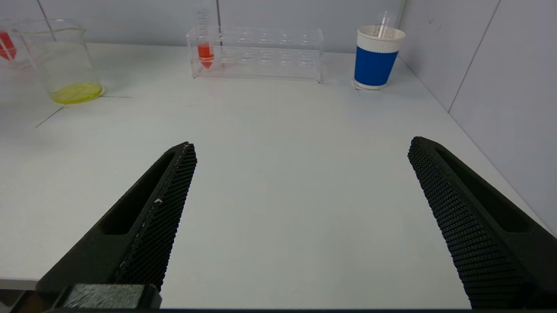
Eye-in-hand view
Query: Estimate how far from the lens pixel (73, 117) is.
Result: 15.7 inches.
Query: Between pixel (89, 76) and pixel (488, 263), which is at greater depth?
Result: Pixel (89, 76).
Query: I'd like the distance from the camera to pixel (170, 67).
Result: 21.8 inches.
Query: Guess how far pixel (421, 42) is from the lens.
Result: 21.3 inches.
Query: Distance of pixel (529, 254) from the lens?
Result: 2.7 inches.
